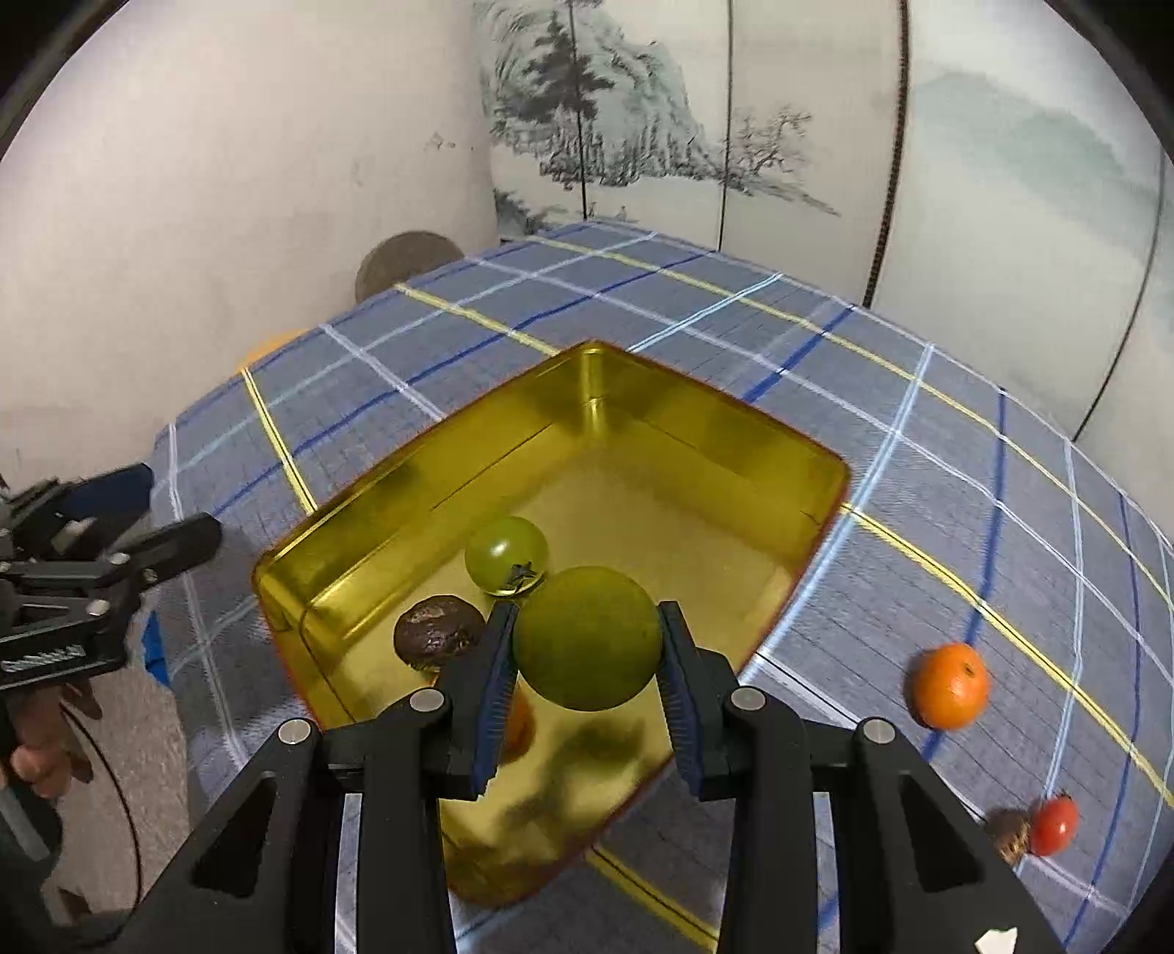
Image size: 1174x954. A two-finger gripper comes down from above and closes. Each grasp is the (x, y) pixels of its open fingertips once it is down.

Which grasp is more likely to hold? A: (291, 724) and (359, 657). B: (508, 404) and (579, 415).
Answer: A

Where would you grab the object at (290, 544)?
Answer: [[753, 577], [825, 604]]

